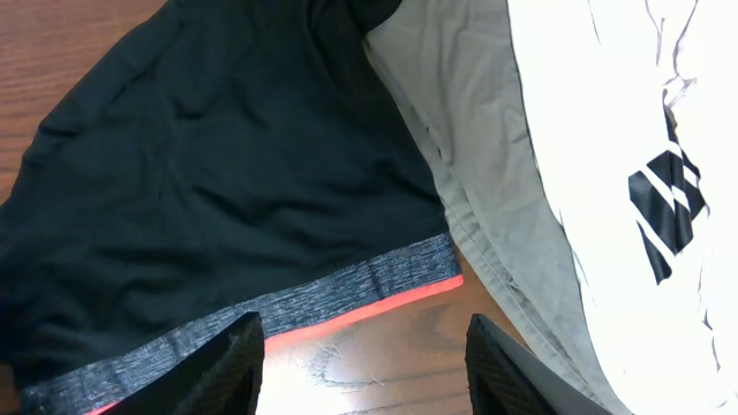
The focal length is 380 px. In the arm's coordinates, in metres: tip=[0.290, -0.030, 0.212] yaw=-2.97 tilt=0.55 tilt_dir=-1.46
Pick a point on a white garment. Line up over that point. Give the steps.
White garment: at (608, 51)
Spot straight below the gripper: (356, 278)
Offset right in the image ≈ 0.216 m
Offset up in the image ≈ 0.196 m
Image right, in the arm's axes = (cos(yaw), sin(yaw)) = (cos(-2.97), sin(-2.97)) = (-0.985, -0.171)
Image up, in the arm's axes = (-sin(yaw), cos(yaw)) = (0.171, -0.985)
Move = offset right * image right + offset up * image up = 0.216 * (-0.985, -0.171) + 0.196 * (0.171, -0.985) = (-0.179, -0.230) m
Target = tip + move = (0.290, -0.030) + (-0.179, -0.230) = (0.111, -0.260) m
Distance to move = sqrt((-0.179)^2 + (-0.230)^2) = 0.291 m
Lined up to begin with (within 0.02 m)? 0.291 >= 0.02, so no
